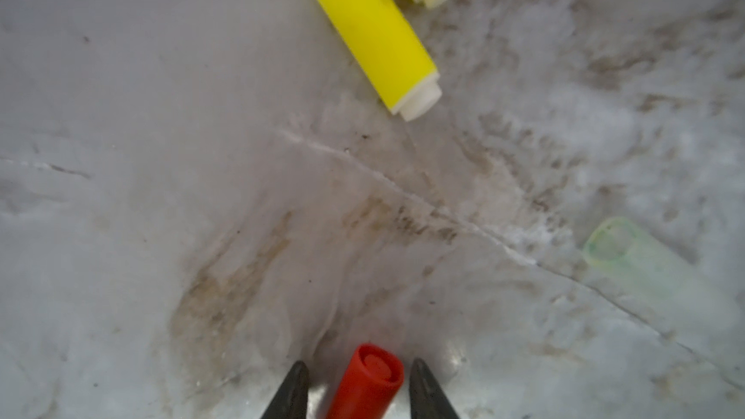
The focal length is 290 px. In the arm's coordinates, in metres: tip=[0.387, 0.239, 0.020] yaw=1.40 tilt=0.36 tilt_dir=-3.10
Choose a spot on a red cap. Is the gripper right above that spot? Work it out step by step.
Red cap: pixel (372, 381)
Where the gripper would land: (355, 376)
Error right in the picture ~ 0.006 m
Error up in the picture ~ 0.005 m
Picture right, in the arm's axes = (cos(yaw), sin(yaw)) = (cos(1.40), sin(1.40)) = (0.170, 0.985)
Picture up, in the arm's axes = (-sin(yaw), cos(yaw)) = (-0.985, 0.170)
Move = error right * picture right + error up * picture up = 0.006 * (0.170, 0.985) + 0.005 * (-0.985, 0.170) = (-0.004, 0.007) m
Goal = tip + move = (0.387, 0.239) + (-0.004, 0.007) = (0.383, 0.246) m
Distance to move = sqrt((-0.004)**2 + 0.007**2) = 0.008 m
Lined up (within 0.02 m)? 0.008 < 0.02, so yes
